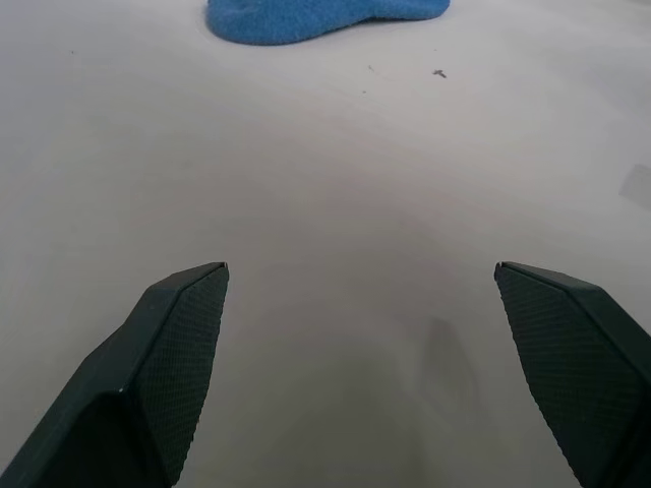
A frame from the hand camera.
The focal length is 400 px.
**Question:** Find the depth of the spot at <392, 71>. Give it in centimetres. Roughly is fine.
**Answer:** About 21cm from the camera.

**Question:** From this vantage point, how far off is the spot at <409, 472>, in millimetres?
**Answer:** 87mm.

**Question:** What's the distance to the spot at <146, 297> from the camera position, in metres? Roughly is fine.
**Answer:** Roughly 0.07m from the viewpoint.

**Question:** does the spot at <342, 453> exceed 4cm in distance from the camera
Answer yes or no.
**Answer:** yes

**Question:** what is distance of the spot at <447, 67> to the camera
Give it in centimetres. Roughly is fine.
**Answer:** Depth: 22cm.

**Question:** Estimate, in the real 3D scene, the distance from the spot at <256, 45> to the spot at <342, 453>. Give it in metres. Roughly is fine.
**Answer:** Approximately 0.21m.

